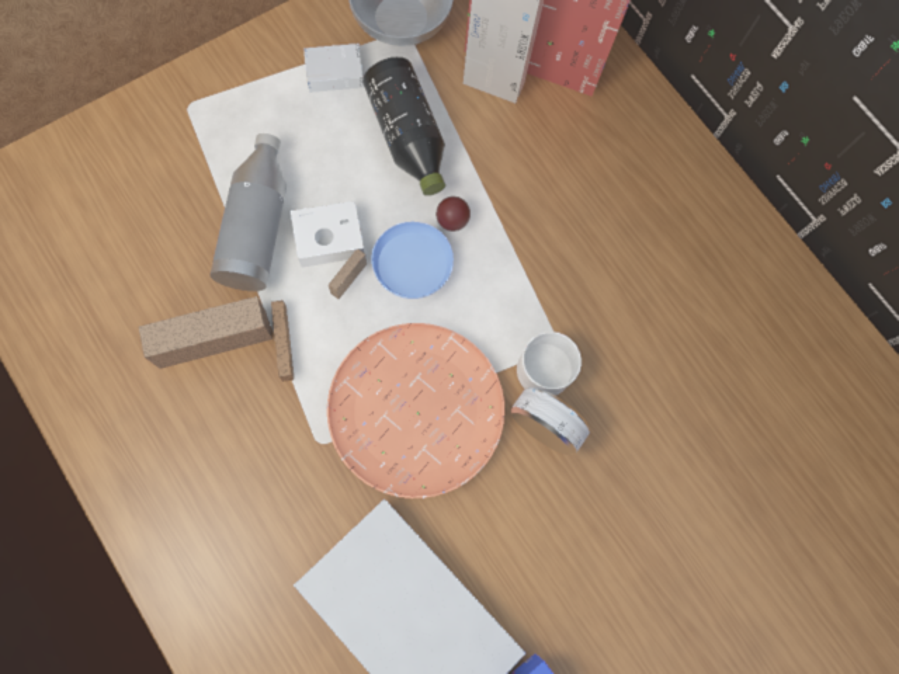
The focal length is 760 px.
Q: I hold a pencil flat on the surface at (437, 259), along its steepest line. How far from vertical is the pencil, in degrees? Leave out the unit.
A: 89
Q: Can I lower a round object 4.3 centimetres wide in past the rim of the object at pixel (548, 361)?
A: yes
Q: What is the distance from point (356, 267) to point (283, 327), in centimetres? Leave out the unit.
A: 11.0
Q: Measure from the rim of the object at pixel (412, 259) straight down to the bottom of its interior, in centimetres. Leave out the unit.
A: 1.7
